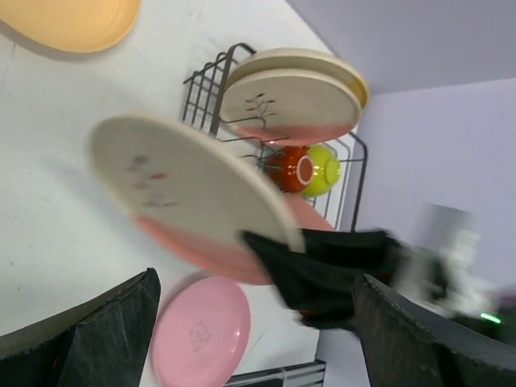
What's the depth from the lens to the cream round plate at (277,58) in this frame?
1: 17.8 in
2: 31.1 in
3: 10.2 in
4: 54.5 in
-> 1
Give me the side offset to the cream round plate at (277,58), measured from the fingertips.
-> Right by 0.4 in
